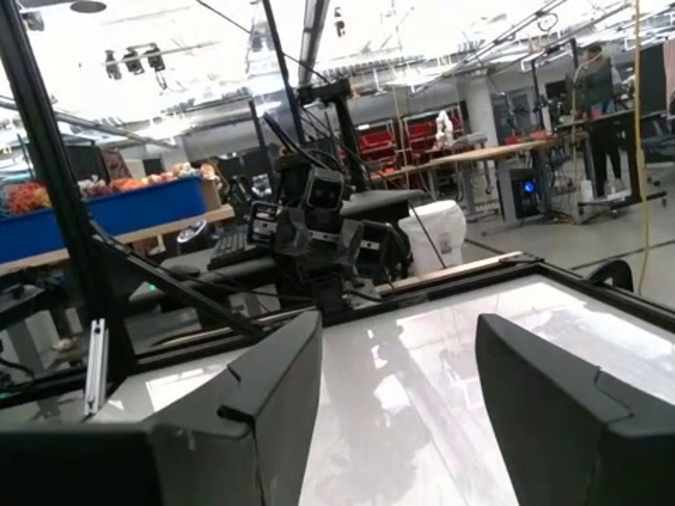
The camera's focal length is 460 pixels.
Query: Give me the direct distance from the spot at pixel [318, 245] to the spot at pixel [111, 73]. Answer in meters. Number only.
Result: 4.326
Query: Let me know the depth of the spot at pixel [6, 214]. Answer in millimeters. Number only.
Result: 1897
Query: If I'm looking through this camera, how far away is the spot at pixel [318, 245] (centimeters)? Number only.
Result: 64.3
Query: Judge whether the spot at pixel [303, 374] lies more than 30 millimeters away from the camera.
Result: Yep.
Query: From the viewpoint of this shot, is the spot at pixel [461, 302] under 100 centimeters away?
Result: Yep.
